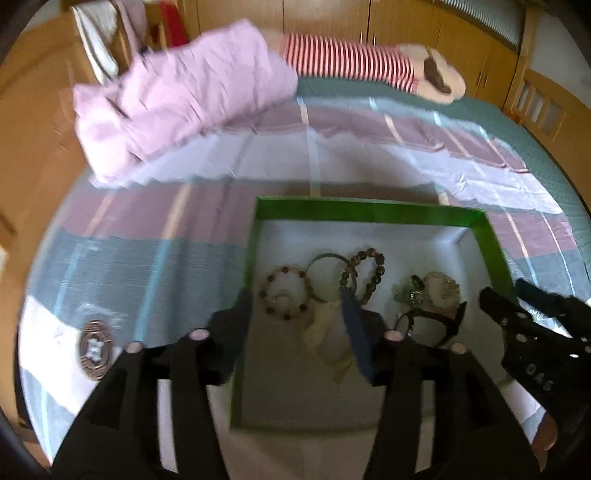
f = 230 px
Q: Depth check: which is nearer the camera, pixel [368, 220] or pixel [171, 354]?
A: Pixel [171, 354] is nearer the lens.
Q: Between pixel [272, 378] and pixel [486, 195], what's closest to the camera?
A: The closer one is pixel [272, 378].
Q: Work out whether pixel [453, 129] or pixel [397, 179] is the more distant one.
A: Pixel [453, 129] sits farther back.
Q: Guess how far pixel [296, 378] is from the lens.
A: Somewhere near 18.0 cm.
